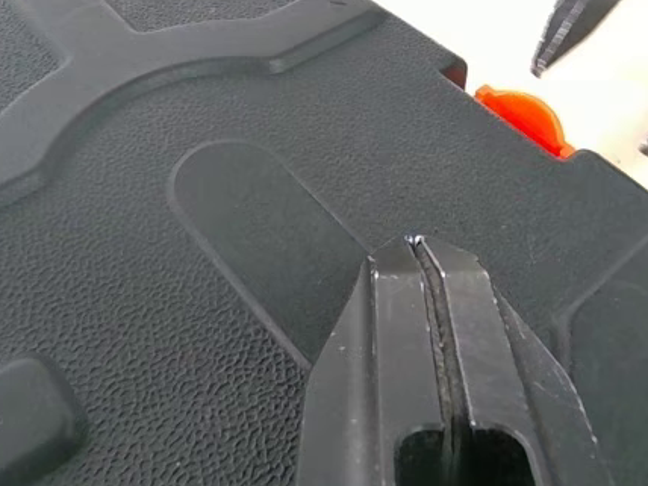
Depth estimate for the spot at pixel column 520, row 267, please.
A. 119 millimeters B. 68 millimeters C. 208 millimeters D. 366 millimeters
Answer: A. 119 millimeters
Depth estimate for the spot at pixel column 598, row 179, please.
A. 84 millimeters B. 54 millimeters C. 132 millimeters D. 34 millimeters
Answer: C. 132 millimeters
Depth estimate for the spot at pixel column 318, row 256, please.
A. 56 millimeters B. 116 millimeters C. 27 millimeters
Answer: B. 116 millimeters
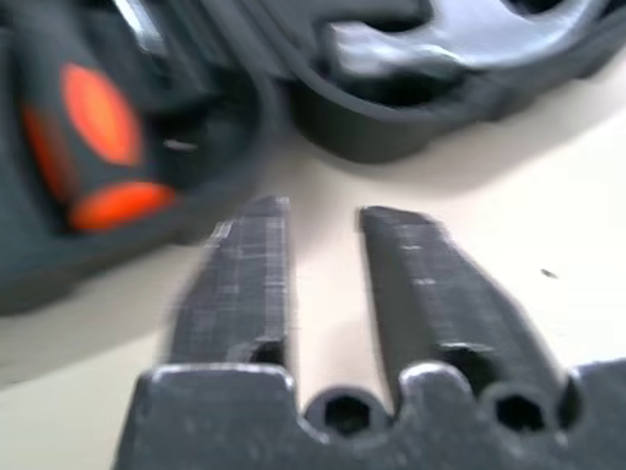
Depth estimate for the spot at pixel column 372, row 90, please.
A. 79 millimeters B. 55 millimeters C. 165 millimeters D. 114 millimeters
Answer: C. 165 millimeters
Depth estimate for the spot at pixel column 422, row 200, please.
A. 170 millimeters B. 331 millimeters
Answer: A. 170 millimeters
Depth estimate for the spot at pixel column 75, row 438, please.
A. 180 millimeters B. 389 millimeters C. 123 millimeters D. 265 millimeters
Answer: C. 123 millimeters
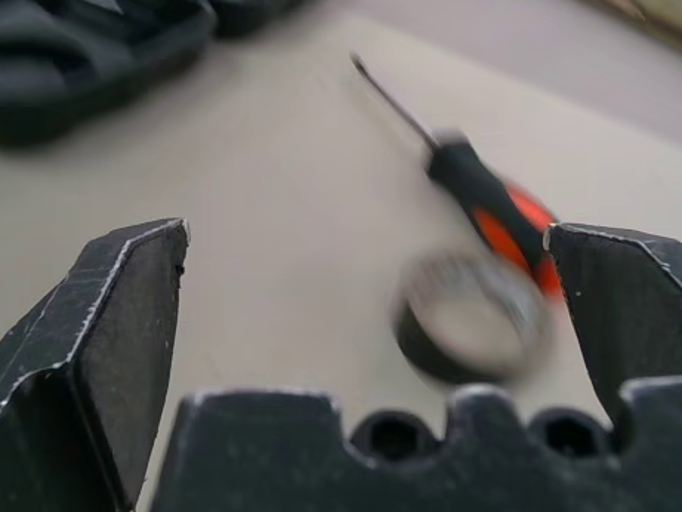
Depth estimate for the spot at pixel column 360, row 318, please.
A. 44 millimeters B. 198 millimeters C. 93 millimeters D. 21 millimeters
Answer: B. 198 millimeters
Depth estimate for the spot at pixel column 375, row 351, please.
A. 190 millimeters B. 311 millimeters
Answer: A. 190 millimeters
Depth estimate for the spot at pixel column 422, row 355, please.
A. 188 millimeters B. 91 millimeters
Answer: A. 188 millimeters
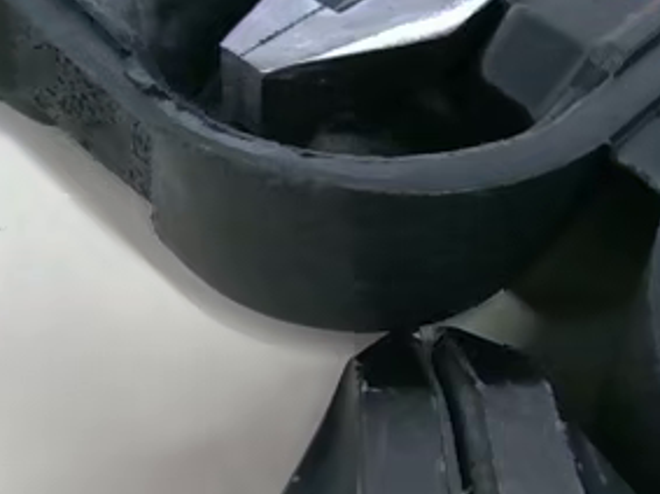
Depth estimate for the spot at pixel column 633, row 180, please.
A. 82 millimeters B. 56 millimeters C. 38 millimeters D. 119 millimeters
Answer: A. 82 millimeters
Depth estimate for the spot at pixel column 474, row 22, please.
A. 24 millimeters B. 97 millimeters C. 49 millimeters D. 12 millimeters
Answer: B. 97 millimeters
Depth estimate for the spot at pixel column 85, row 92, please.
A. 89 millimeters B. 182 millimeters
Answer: A. 89 millimeters
